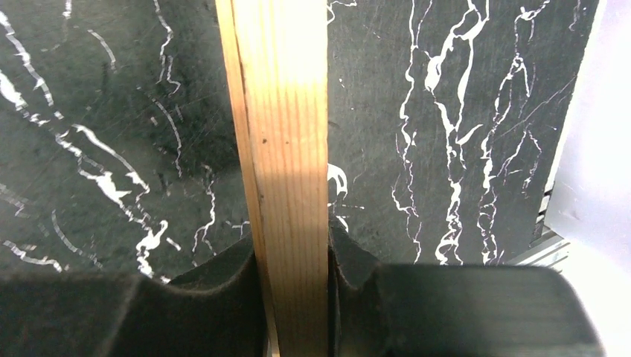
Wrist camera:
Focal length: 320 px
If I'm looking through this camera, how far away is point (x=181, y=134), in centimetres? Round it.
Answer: Point (x=181, y=134) sits about 16 centimetres away.
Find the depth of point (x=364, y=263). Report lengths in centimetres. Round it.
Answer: That's 9 centimetres.
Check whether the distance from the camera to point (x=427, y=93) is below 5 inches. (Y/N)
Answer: N
